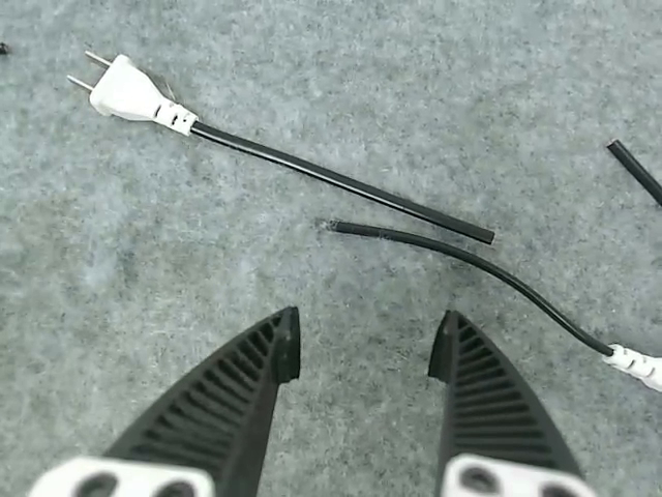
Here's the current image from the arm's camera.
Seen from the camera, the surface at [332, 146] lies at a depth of 0.199 m.
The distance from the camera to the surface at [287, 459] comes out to 0.165 m.
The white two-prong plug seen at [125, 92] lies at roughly 0.188 m from the camera.
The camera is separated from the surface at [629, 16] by 0.230 m.
